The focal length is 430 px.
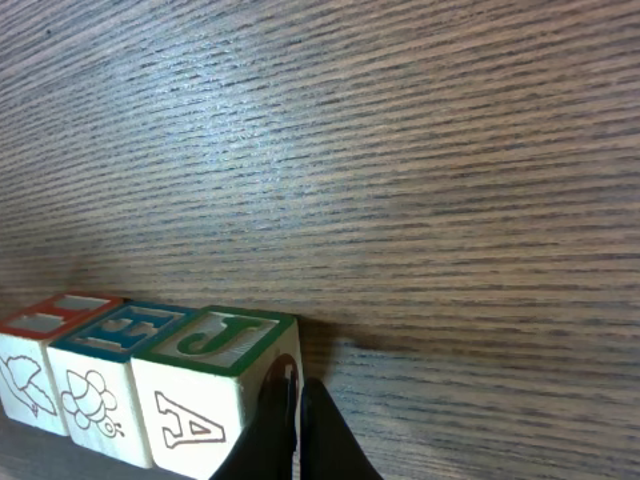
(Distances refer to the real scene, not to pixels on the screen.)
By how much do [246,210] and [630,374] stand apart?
0.289ft

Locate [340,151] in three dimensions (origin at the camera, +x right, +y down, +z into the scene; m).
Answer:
(0.004, -0.019, 0.095)

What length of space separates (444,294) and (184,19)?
0.087 metres

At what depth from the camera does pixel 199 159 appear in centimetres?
10.9

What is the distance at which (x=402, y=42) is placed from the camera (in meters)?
0.084

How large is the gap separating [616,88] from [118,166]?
117 mm

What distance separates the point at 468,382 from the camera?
99mm

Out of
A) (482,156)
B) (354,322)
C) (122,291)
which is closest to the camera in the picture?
(482,156)

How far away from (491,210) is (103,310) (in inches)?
4.36

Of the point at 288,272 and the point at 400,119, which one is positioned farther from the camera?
the point at 288,272

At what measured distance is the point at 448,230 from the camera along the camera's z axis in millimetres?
91

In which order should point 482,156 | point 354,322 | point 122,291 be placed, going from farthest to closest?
point 122,291
point 354,322
point 482,156

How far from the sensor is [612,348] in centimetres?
8.6

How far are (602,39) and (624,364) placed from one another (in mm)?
60

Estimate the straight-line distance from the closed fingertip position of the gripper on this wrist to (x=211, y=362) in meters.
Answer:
0.020

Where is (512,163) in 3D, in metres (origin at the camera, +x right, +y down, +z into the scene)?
(0.036, -0.014, 0.083)

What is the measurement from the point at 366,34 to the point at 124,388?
0.310ft

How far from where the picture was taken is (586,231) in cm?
8.2

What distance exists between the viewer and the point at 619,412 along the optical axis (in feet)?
0.291

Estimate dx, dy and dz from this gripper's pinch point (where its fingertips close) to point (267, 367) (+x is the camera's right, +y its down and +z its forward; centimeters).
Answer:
(-0.7, -0.6, 0.2)

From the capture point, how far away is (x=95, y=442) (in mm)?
112

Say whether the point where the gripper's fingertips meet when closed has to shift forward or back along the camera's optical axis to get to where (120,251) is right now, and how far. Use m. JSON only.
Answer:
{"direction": "forward", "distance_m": 0.035}

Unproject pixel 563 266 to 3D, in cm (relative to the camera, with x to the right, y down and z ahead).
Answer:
(4.7, 0.5, 8.5)

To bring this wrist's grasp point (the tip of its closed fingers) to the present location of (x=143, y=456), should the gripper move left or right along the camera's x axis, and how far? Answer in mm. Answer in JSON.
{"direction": "left", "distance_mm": 38}

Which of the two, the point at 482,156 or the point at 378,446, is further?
the point at 378,446

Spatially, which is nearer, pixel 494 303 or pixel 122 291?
pixel 494 303

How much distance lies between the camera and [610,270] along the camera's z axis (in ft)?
0.270
